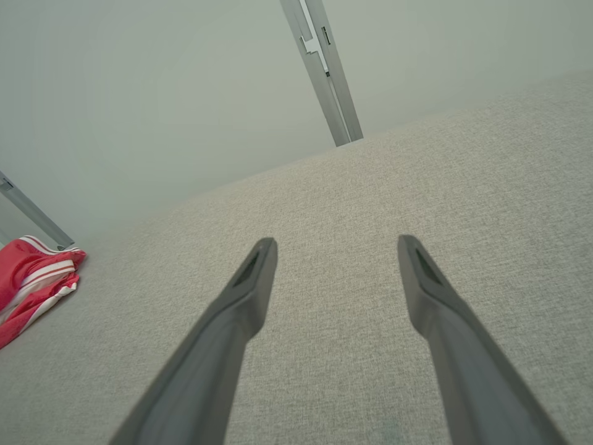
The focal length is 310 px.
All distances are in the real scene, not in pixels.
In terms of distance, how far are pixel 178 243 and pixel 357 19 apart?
563mm

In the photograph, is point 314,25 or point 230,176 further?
point 230,176

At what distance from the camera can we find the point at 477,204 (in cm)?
24.1

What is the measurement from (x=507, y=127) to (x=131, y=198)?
97.1cm

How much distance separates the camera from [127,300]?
0.350 meters

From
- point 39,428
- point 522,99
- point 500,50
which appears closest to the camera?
point 39,428

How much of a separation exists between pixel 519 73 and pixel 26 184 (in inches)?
54.23

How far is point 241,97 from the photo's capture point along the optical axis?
731 mm

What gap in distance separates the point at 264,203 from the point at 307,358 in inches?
9.00

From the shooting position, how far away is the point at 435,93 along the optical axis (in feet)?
2.194

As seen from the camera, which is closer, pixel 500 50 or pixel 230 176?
pixel 500 50

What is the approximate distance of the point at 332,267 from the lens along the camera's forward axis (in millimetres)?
253

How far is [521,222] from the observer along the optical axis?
21.1 cm

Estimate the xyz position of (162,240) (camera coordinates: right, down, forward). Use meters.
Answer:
(-0.184, 0.024, 0.435)

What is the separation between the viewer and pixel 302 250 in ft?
0.937

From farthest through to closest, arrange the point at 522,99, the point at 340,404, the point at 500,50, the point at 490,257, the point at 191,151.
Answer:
the point at 191,151 → the point at 500,50 → the point at 522,99 → the point at 490,257 → the point at 340,404

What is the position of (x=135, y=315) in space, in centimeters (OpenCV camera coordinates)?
(-16.2, 9.4, 32.0)

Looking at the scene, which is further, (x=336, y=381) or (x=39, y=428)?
(x=39, y=428)

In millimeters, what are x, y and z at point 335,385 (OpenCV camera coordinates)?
(24, 101, 185)

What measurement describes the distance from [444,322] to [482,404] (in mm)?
20

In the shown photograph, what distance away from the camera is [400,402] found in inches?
6.45

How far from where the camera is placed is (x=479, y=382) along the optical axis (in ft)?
0.190
